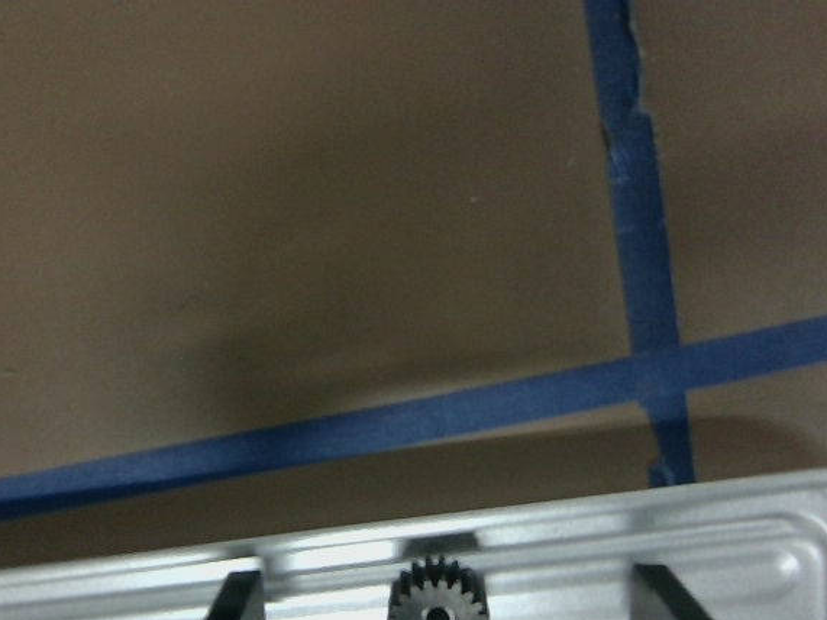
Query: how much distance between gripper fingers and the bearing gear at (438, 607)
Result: I estimate 16 millimetres.
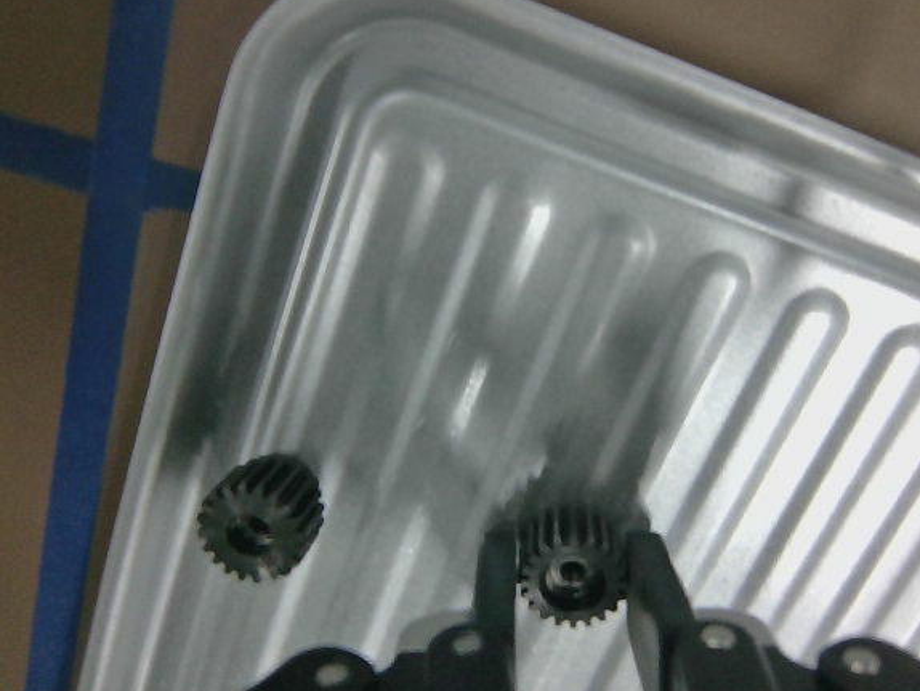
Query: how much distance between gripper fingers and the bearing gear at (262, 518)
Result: I estimate 66 millimetres.
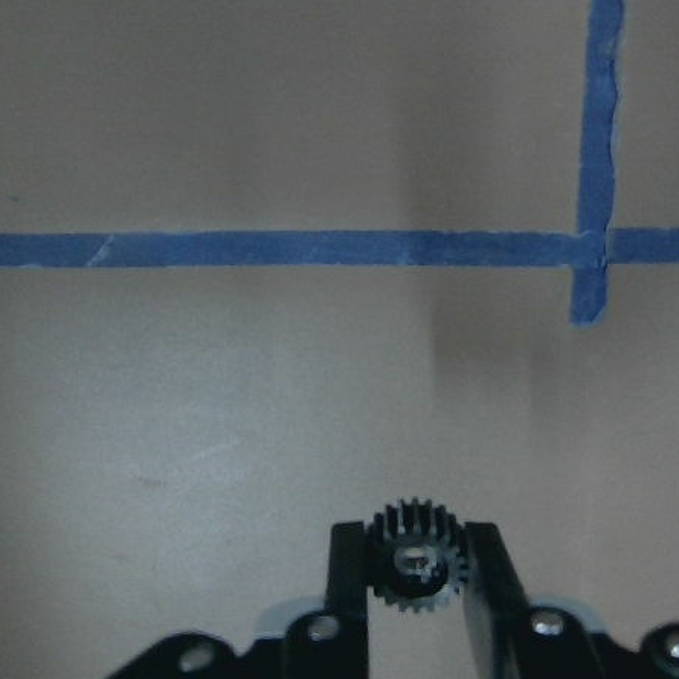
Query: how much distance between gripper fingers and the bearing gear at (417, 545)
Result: I estimate 8 millimetres.
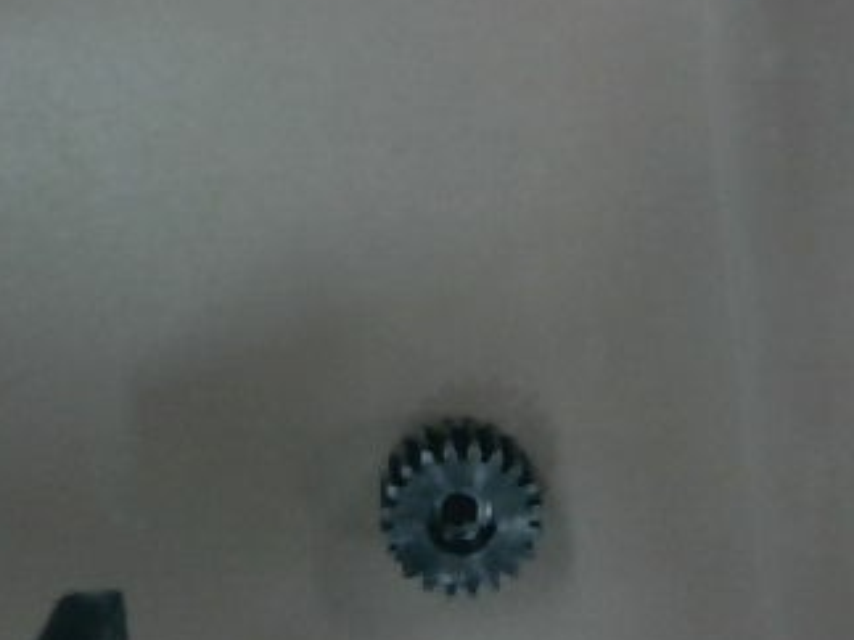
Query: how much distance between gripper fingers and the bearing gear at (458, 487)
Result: I estimate 17 millimetres.
